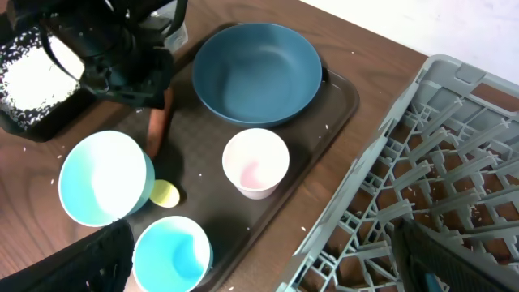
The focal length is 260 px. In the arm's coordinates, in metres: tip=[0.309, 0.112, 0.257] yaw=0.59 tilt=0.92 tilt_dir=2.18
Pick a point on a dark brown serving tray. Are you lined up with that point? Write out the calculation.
Dark brown serving tray: at (233, 217)
Where the gripper would land if lowered straight down: (262, 272)
Error right in the picture ~ -0.039 m
Error up in the picture ~ 0.066 m
Picture right, in the arm's axes = (cos(yaw), sin(yaw)) = (cos(0.59), sin(0.59)) = (0.831, 0.556)
Picture up, in the arm's axes = (-sin(yaw), cos(yaw)) = (-0.556, 0.831)
Move = error right * picture right + error up * picture up = -0.039 * (0.831, 0.556) + 0.066 * (-0.556, 0.831) = (-0.069, 0.033) m
New position = tip + move = (0.309, 0.112) + (-0.069, 0.033) = (0.240, 0.145) m
Distance to move = sqrt((-0.069)**2 + 0.033**2) = 0.076 m
Lined up (within 0.02 m)? 0.076 >= 0.02, so no
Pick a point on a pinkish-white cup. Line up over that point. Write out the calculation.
Pinkish-white cup: at (256, 156)
Where the gripper would land if lowered straight down: (262, 272)
Error right in the picture ~ -0.007 m
Error up in the picture ~ 0.138 m
Picture right, in the arm's axes = (cos(yaw), sin(yaw)) = (cos(0.59), sin(0.59)) = (0.831, 0.556)
Picture up, in the arm's axes = (-sin(yaw), cos(yaw)) = (-0.556, 0.831)
Move = error right * picture right + error up * picture up = -0.007 * (0.831, 0.556) + 0.138 * (-0.556, 0.831) = (-0.083, 0.111) m
New position = tip + move = (0.309, 0.112) + (-0.083, 0.111) = (0.226, 0.223) m
Distance to move = sqrt((-0.083)**2 + 0.111**2) = 0.139 m
Lined up before moving (within 0.02 m)? 0.139 >= 0.02, so no
